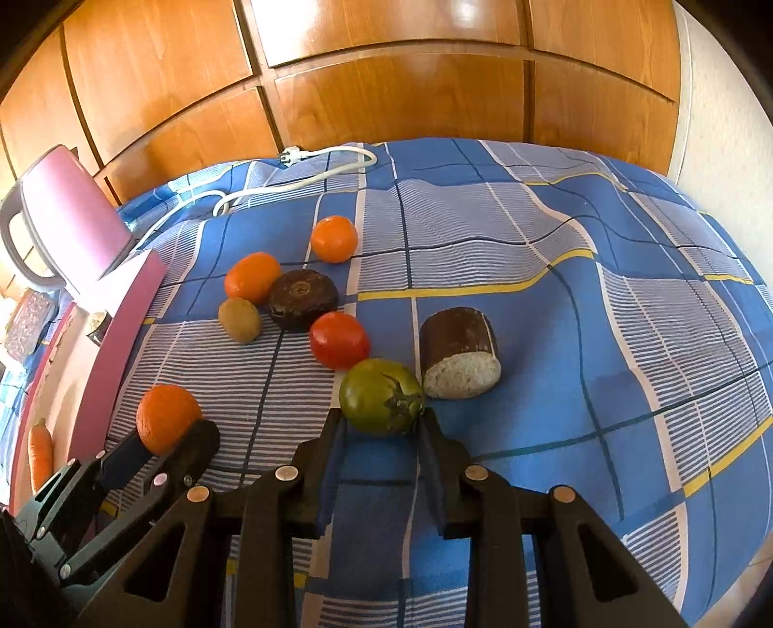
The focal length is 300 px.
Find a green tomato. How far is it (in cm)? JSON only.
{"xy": [380, 396], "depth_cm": 11.0}
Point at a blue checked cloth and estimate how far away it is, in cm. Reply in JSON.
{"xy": [604, 300], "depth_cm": 15.2}
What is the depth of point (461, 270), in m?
0.189
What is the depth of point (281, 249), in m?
0.235
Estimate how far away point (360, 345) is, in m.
0.141
